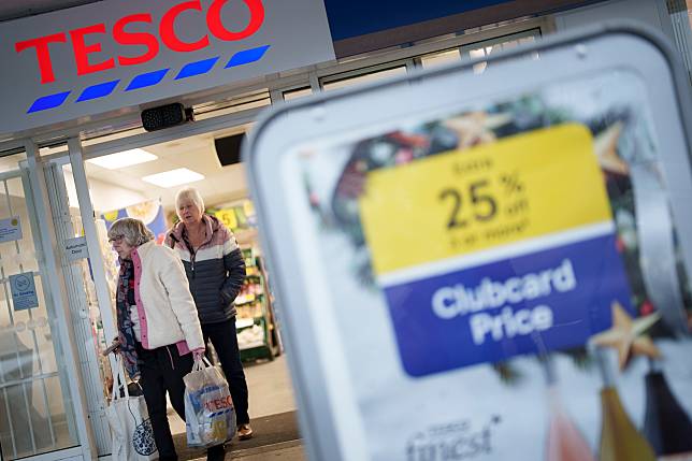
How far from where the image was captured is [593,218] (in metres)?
1.81

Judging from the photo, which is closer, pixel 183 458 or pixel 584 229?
pixel 584 229

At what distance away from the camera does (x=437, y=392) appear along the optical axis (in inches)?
69.9

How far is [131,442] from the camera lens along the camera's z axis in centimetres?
510

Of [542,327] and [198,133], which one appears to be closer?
[542,327]

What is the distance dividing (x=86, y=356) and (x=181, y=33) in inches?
89.9

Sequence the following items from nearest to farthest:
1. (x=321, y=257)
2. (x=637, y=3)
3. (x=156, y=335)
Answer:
1. (x=321, y=257)
2. (x=156, y=335)
3. (x=637, y=3)

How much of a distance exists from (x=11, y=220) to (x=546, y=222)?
16.8ft

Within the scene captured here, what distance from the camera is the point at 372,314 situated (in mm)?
1775

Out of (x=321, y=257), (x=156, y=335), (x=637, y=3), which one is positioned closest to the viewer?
(x=321, y=257)

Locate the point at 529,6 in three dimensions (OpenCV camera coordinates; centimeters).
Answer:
(117, -143, 574)

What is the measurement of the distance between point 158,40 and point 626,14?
305 cm

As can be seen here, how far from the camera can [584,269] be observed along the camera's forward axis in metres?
1.81

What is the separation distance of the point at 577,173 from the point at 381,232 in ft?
1.36

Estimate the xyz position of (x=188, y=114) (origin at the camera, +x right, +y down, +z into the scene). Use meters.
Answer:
(-1.07, -0.79, 6.10)

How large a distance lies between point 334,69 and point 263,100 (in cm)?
57

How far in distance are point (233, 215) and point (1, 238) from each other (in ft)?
26.3

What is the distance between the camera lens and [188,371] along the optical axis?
515 centimetres

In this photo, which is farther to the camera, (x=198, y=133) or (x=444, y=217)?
(x=198, y=133)

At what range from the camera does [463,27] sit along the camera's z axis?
5.78m

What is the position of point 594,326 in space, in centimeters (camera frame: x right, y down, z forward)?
(50, 19, 181)

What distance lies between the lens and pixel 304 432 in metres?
1.75

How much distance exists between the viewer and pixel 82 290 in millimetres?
6172
